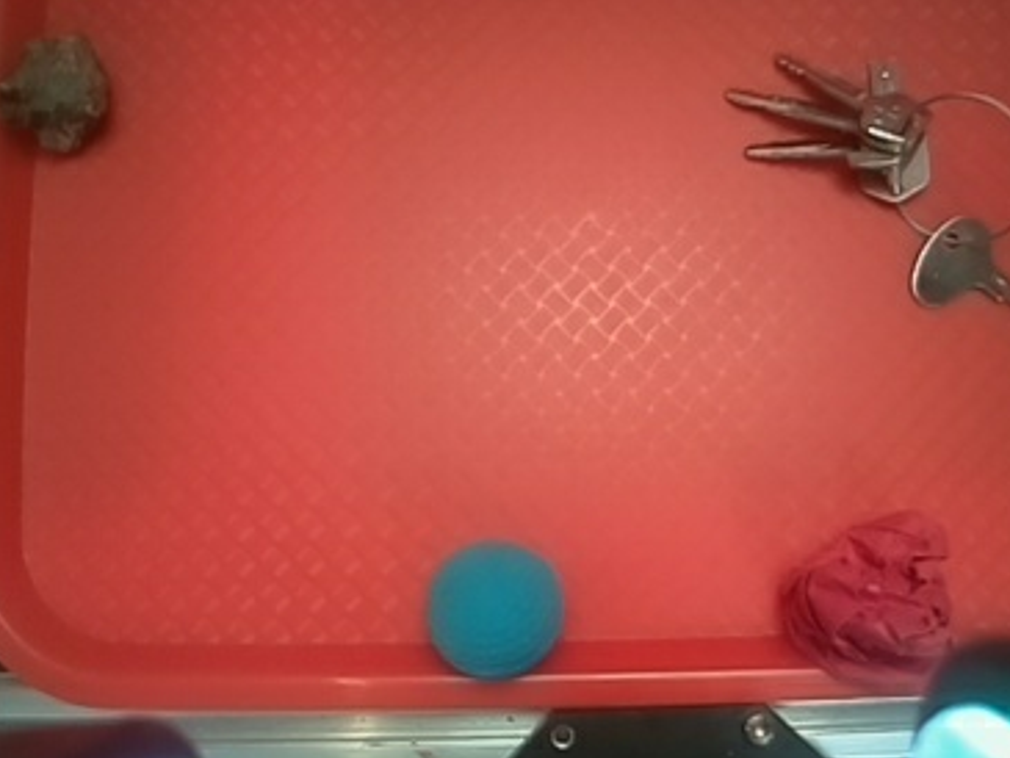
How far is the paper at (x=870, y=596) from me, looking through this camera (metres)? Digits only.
0.277
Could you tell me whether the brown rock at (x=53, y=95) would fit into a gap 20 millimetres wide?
nope
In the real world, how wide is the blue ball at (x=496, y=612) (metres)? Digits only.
0.040
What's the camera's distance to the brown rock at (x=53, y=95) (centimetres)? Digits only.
29.7
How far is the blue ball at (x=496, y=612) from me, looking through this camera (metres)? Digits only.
0.270
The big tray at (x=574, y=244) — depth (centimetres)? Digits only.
30.9
